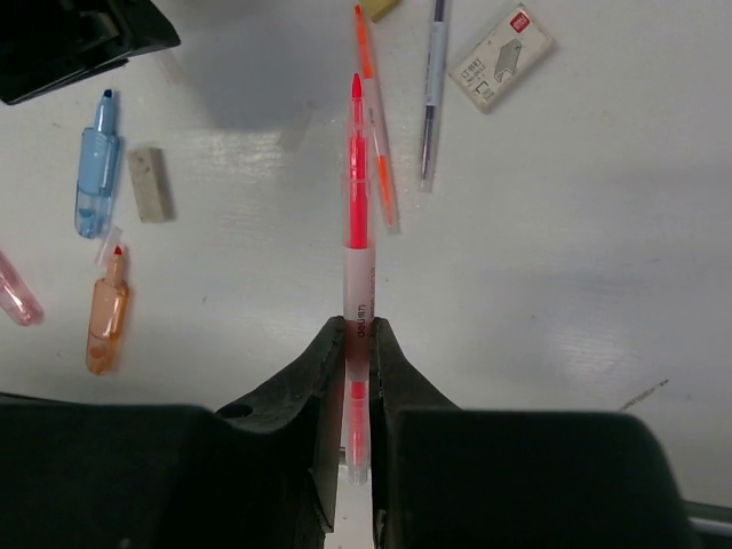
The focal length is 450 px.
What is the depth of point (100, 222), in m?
0.347
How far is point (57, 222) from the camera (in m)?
0.362
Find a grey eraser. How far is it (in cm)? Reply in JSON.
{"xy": [150, 182], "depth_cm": 32.6}
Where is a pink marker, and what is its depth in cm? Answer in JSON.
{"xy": [15, 293], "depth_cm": 37.9}
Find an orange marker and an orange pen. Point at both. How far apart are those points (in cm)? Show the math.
Orange marker: pixel (106, 315), depth ≈ 35.8 cm
Orange pen: pixel (378, 125), depth ≈ 29.2 cm
Difference in the image plane ≈ 25.4 cm
Depth difference = 35.8 - 29.2 = 6.6 cm
Distance = √(difference in the image plane² + depth difference²) = √(25.4² + 6.6²) = 26.2 cm
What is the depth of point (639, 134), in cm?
26.2
